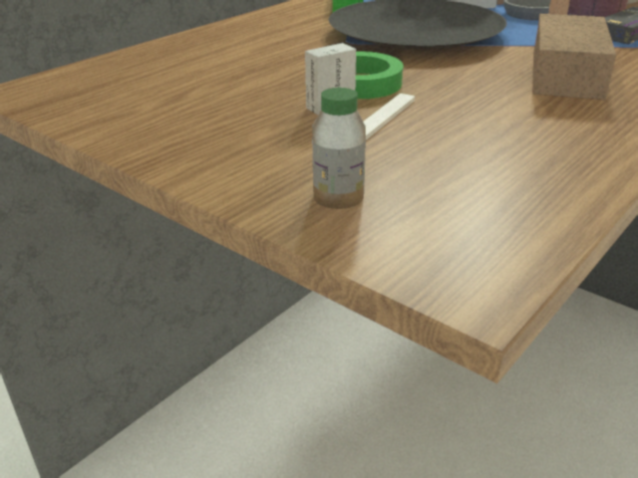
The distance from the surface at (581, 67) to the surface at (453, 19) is 0.34 m.
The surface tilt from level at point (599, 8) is 86 degrees.
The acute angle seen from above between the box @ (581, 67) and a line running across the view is 74 degrees.
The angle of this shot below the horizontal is 33 degrees.
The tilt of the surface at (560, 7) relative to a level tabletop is 90 degrees.
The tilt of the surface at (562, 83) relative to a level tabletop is 90 degrees.
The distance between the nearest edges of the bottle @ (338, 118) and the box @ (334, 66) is 0.16 m.
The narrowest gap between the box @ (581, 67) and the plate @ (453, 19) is 0.05 m.
